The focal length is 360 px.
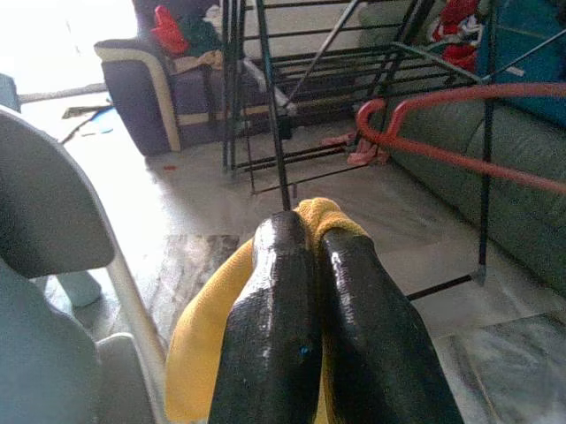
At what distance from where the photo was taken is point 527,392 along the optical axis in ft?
2.56

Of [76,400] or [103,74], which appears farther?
[103,74]

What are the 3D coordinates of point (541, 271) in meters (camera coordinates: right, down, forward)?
(0.681, 0.165, 0.946)

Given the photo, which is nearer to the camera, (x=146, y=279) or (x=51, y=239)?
(x=51, y=239)

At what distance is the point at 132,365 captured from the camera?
438 millimetres

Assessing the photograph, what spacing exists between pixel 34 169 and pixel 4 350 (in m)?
0.15

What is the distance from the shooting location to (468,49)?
3.889ft

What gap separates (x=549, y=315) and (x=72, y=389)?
1.07 meters

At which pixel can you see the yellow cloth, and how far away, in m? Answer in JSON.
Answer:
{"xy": [199, 354], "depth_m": 0.112}

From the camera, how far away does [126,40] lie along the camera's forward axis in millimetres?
1238

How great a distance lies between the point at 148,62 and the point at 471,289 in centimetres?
129.1

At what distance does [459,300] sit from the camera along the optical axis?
0.96 meters

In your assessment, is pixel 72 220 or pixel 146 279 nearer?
pixel 72 220

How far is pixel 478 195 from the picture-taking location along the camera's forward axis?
3.430ft

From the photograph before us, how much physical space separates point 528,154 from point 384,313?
98.8cm

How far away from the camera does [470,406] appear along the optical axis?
756 mm

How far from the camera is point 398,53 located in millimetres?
1064

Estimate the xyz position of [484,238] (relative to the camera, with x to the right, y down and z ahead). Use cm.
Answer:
(52.7, 7.7, 94.7)
